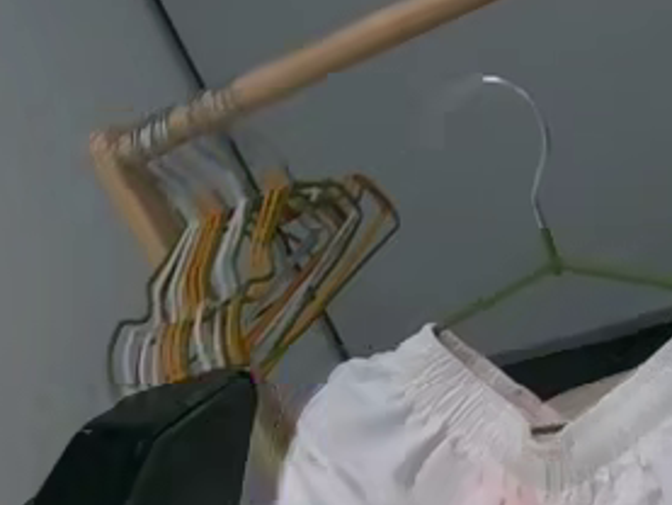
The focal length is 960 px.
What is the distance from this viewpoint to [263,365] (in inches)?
24.89

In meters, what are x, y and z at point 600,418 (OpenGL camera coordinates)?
(0.111, -0.070, -0.389)

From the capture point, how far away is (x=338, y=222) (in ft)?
2.685

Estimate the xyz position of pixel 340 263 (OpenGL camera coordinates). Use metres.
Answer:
(0.005, -0.010, -0.776)

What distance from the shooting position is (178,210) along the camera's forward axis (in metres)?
0.743

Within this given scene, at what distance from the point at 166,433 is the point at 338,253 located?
0.707 metres

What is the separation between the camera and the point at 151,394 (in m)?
0.095

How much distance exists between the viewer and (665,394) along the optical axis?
1.255 feet

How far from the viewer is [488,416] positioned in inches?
16.06

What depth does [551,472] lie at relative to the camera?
0.390m

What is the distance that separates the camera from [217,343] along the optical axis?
2.087 feet

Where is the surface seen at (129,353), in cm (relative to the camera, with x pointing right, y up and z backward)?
(-13.5, -6.8, -65.7)

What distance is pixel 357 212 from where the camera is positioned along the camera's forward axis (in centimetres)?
81.7
